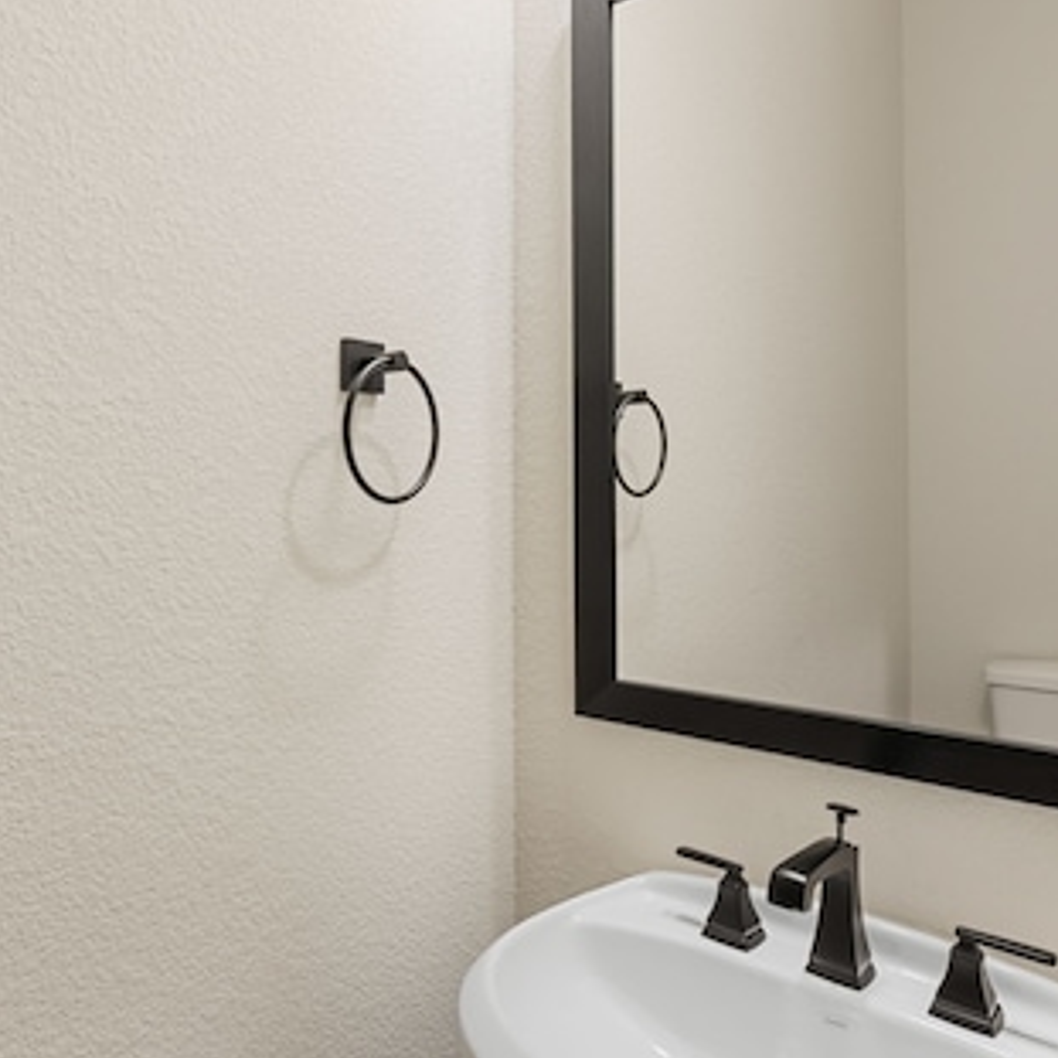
Give me the longest visible dimension of the dark bronze faucet at (x=835, y=903). Use cm.
Answer:
Approximately 15.3cm.
what's the real distance the faucet handle at (x=974, y=981) to the dark bronze faucet at (x=835, y=903)
Use cm.
Answer:
Close to 11.7cm.
